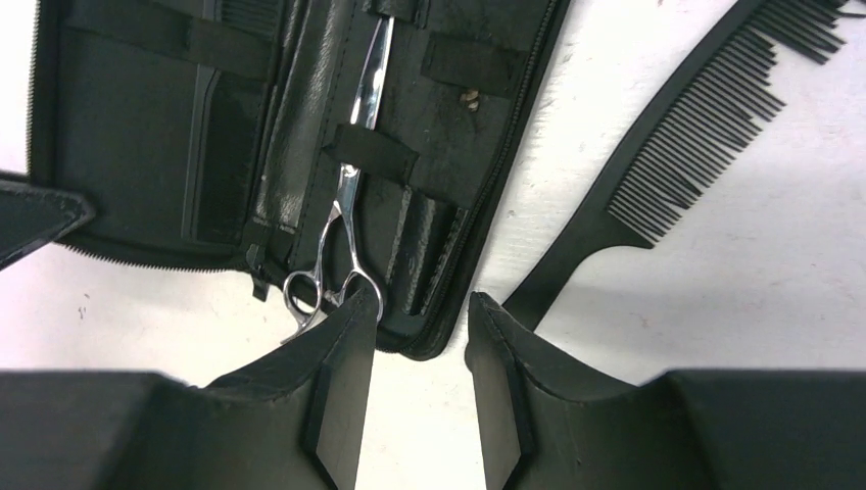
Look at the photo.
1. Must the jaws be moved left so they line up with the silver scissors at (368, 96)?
yes
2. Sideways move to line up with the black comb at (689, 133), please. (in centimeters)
My estimate is 9.9 centimeters right.
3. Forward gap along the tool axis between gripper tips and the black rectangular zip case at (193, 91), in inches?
4.1 inches forward.
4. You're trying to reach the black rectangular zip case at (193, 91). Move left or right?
Left, I think.
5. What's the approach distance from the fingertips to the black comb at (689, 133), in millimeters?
Approx. 54 millimeters.
